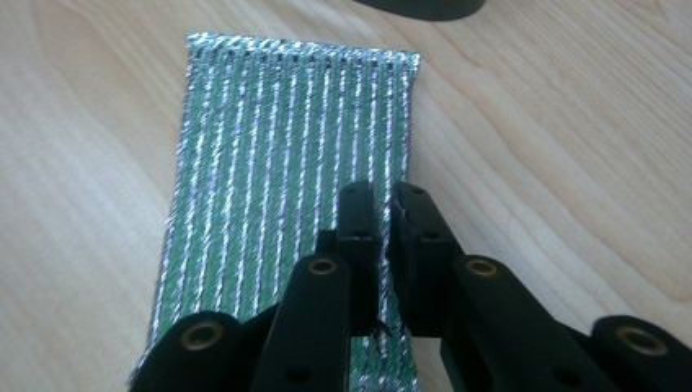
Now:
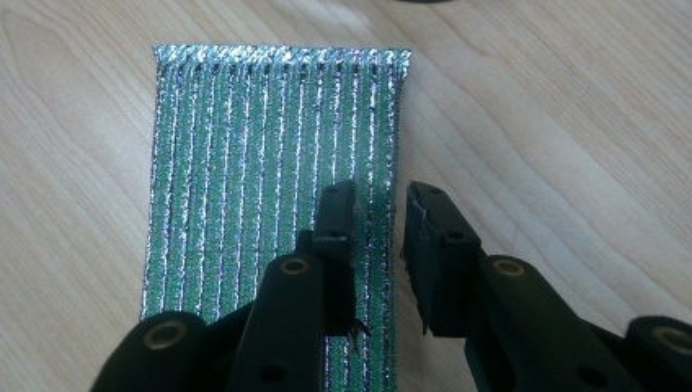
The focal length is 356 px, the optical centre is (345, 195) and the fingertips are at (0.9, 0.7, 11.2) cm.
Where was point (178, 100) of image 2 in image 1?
[211, 78]
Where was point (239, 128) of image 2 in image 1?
[268, 106]
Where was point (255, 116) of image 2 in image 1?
[283, 97]
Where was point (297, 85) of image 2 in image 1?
[323, 73]
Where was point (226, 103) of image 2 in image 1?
[256, 84]
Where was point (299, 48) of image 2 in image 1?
[324, 44]
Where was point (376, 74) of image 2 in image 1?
[392, 69]
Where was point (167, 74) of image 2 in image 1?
[202, 55]
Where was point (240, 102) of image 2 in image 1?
[270, 83]
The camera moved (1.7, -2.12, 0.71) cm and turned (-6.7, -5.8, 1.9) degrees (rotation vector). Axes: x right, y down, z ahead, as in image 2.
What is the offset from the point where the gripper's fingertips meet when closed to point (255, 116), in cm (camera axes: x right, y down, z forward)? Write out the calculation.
Same point in image 1: (283, 97)
Lens distortion: small
With the camera's turn undone = (283, 97) rotated by (6.7, 5.8, -1.9) degrees = (314, 54)
Parallax in y = 54 − 116 = -62 px
Pixels from centre = 54 − 195 = -141 px
Depth = (focal length × move down − pixels from centre × move ahead) / parallax = (356 × (-2.12) − (-141) × 0.71) / (-62) = (-754.72 − (-100.11)) / (-62) = -654.61 / (-62) = 10.6 cm
Right of the camera = (x − centre x) × depth / focal length = (255 − 345) × 10.6 / 356 = -2.7 cm
Down from the camera = (y − centre y) × depth / focal length = (116 − 195) × 10.6 / 356 = -2.4 cm
From the fingertips = (right, down, depth) − fingertips = (-2.7, -2.4, 10.6) − (0.9, 0.7, 11.2) = (-3.6, -3.1, -0.6) cm
Would the fingertips close on that exact spot? no
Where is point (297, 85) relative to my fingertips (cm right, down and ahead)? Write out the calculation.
Same point in image 1: (323, 73)
Lens distortion: small
With the camera's turn undone = (323, 73) rotated by (6.7, 5.8, -1.9) degrees = (354, 25)
Parallax in y = 25 − 85 = -60 px
Pixels from centre = 25 − 195 = -170 px
Depth = (focal length × move down − pixels from centre × move ahead) / parallax = (356 × (-2.12) − (-170) × 0.71) / (-60) = (-754.72 − (-120.7)) / (-60) = -634.02 / (-60) = 10.6 cm
Right of the camera = (x − centre x) × depth / focal length = (297 − 345) × 10.6 / 356 = -1.4 cm
Down from the camera = (y − centre y) × depth / focal length = (85 − 195) × 10.6 / 356 = -3.3 cm
From the fingertips = (right, down, depth) − fingertips = (-1.4, -3.3, 10.6) − (0.9, 0.7, 11.2) = (-2.3, -4.0, -0.6) cm
Would the fingertips close on that exact spot? no
